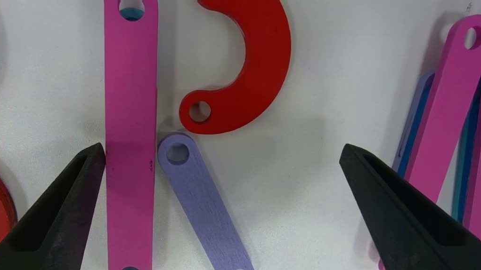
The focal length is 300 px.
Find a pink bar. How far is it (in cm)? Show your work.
Position in the image: (131, 35)
Edge pixels: (105, 146), (155, 145)
Span in the image = √((155 - 105)² + (146 - 145)²) = 50 px
Real span ≈ 2.0 cm
Distance from the camera = focal length · real span / span in the image = 300 · 2.0 / 50 = 12.0 cm
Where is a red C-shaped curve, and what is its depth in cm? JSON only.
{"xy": [240, 101], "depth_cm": 13.0}
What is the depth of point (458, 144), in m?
0.157
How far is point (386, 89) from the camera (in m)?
0.144
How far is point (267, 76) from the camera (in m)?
0.128
